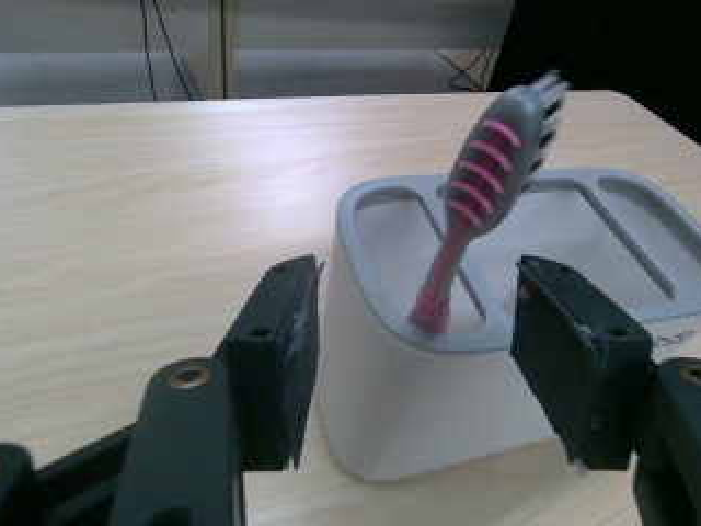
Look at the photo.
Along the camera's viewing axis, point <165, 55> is 1341 millimetres out.
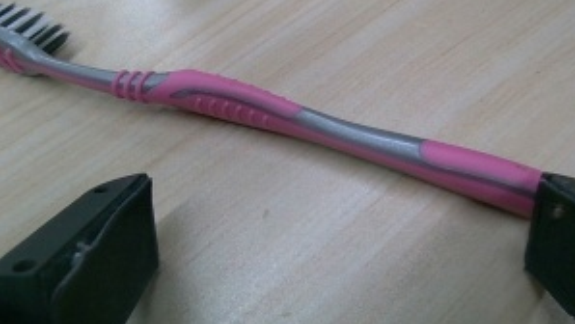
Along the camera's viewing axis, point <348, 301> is 95 millimetres out.
